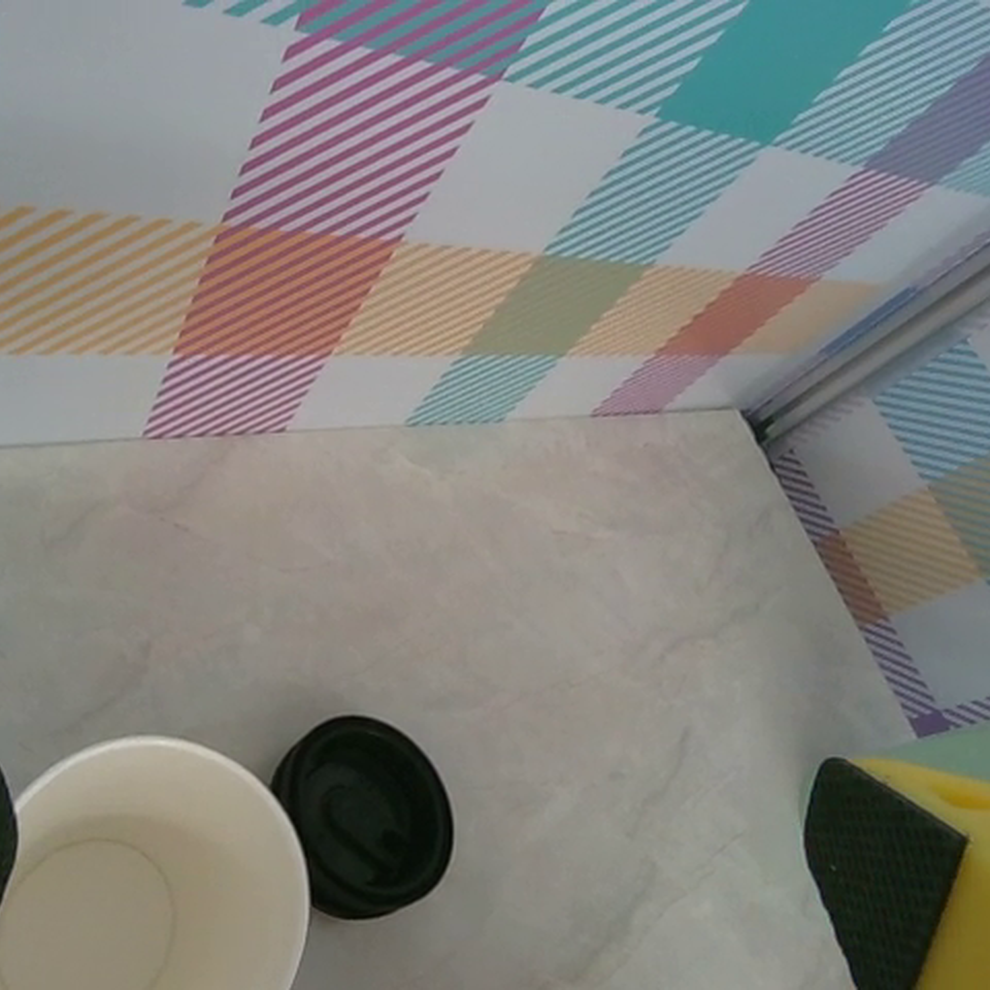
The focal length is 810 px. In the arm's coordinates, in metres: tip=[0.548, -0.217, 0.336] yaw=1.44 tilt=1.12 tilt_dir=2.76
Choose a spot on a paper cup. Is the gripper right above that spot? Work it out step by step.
Paper cup: at (143, 875)
Going straight down, the gripper lands at: (68, 972)
Error right in the image ~ 0.020 m
Error up in the image ~ 0.032 m
Image right, in the arm's axes = (cos(yaw), sin(yaw)) = (cos(1.44), sin(1.44)) = (0.130, 0.991)
Image up, in the arm's axes = (-sin(yaw), cos(yaw)) = (-0.991, 0.130)
Move = error right * image right + error up * image up = 0.020 * (0.130, 0.991) + 0.032 * (-0.991, 0.130) = (-0.029, 0.024) m
Target = tip + move = (0.548, -0.217) + (-0.029, 0.024) = (0.519, -0.193) m
Distance to move = sqrt((-0.029)**2 + 0.024**2) = 0.038 m
Lined up (within 0.02 m)? 0.038 >= 0.02, so no
